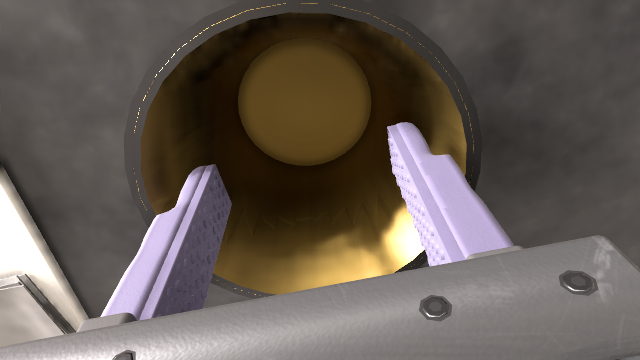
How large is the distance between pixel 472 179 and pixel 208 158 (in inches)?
4.69

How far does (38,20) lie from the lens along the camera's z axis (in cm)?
19.1

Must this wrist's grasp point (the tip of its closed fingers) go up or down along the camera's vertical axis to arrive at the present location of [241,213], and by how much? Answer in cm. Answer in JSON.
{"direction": "down", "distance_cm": 2.2}

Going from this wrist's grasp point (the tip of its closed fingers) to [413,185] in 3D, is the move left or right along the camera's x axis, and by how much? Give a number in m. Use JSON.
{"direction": "right", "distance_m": 0.032}

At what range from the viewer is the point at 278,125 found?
0.220m

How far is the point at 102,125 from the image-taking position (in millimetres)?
220

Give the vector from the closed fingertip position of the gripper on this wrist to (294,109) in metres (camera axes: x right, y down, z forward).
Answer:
(-0.009, -0.034, 0.063)

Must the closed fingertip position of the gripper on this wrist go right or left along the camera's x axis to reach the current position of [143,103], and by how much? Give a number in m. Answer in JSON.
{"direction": "left", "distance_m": 0.052}

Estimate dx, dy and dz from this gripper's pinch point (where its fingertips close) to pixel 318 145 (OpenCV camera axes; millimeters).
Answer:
(5, -15, 75)

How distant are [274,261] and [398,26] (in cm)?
12.0

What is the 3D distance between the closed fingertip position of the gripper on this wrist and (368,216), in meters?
0.058

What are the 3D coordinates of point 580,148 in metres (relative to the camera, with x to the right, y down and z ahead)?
(0.162, -0.020, 0.240)

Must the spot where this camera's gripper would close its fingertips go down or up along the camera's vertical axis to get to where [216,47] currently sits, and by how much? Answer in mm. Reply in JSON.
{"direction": "up", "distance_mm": 42}

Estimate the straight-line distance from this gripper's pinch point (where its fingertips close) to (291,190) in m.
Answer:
0.068

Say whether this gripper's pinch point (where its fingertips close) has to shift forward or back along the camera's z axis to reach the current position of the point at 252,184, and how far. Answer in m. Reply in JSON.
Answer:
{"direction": "forward", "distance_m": 0.057}

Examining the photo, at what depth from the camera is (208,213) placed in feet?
0.429

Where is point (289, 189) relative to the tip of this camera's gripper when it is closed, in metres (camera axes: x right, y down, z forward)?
(-0.012, 0.011, 0.067)

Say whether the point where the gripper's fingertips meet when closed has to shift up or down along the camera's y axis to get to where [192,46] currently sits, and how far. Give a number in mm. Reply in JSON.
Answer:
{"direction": "up", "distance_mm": 36}

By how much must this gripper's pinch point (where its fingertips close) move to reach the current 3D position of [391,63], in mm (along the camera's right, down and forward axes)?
(35, -43, 6)

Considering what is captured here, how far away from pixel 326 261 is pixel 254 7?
0.394ft
